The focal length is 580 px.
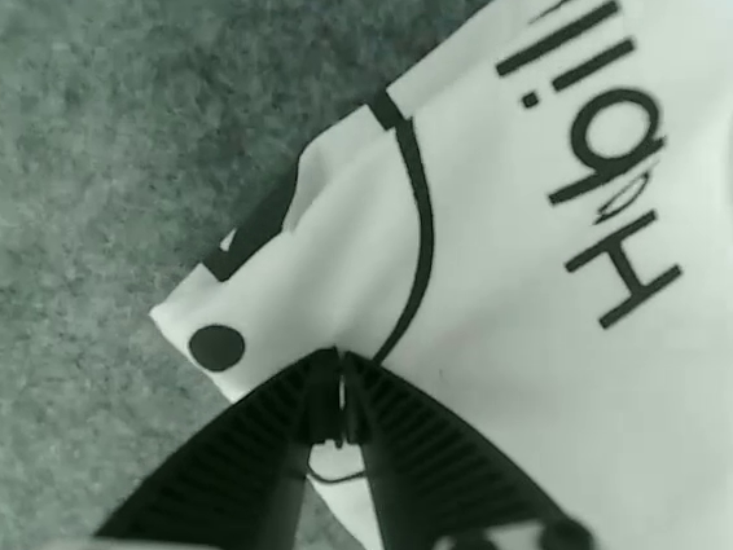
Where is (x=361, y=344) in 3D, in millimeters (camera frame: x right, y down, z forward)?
(-1, 15, 125)

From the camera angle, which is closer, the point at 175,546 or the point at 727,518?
the point at 175,546

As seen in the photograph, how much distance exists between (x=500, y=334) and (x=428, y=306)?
0.017 meters

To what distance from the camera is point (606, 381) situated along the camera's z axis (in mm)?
125

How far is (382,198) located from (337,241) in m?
0.013

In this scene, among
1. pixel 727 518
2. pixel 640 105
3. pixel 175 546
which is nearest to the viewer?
pixel 175 546

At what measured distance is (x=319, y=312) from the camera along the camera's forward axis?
0.123m

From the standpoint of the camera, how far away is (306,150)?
0.398ft

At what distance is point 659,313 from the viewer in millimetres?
121

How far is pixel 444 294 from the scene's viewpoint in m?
0.121

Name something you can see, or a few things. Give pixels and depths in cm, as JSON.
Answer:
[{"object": "white shirt", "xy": [543, 278], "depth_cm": 12.0}]

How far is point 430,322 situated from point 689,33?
0.241ft

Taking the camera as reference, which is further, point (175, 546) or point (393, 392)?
point (393, 392)

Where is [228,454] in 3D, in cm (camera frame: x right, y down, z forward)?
(-2.3, 3.0, 9.7)

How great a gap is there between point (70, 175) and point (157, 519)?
78 millimetres

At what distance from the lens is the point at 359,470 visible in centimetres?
13.2

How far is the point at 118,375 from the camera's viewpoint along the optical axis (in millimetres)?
140

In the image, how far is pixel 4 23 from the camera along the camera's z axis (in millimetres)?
118
